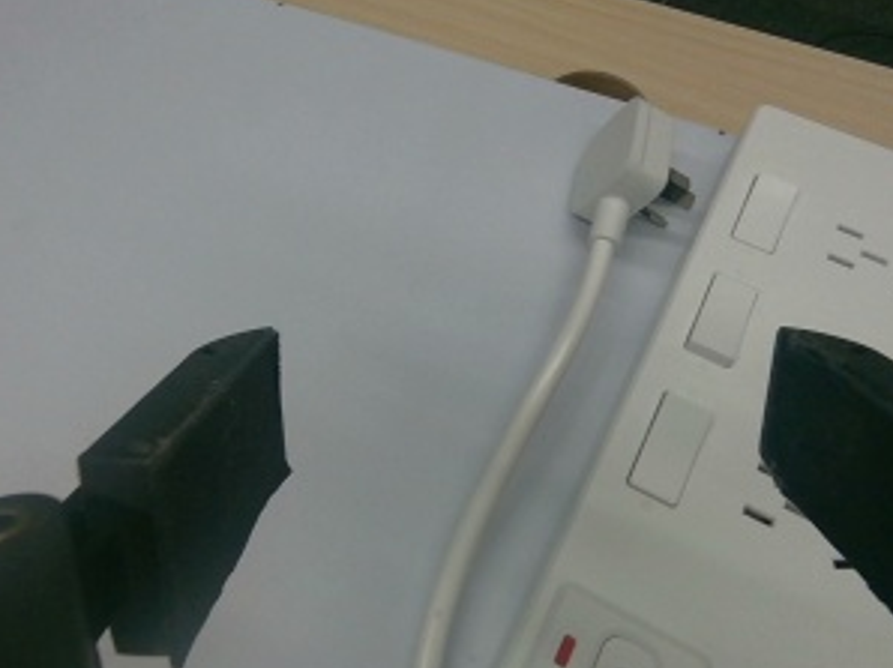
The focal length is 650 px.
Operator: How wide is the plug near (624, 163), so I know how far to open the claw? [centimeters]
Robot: About 4.3 centimeters across.
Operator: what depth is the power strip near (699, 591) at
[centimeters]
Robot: The camera is 15.5 centimeters from the power strip near (699, 591).
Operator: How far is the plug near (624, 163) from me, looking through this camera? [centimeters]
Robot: Depth: 20.8 centimeters.
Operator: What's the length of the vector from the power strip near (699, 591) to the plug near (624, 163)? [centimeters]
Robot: It's about 12.7 centimeters.
